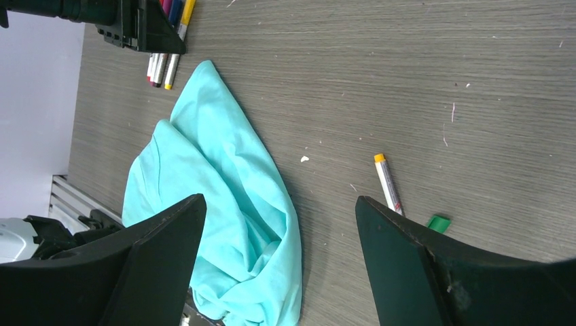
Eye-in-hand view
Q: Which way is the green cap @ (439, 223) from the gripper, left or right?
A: For the green cap @ (439, 223), it's right.
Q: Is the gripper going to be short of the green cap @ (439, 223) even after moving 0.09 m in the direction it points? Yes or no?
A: No
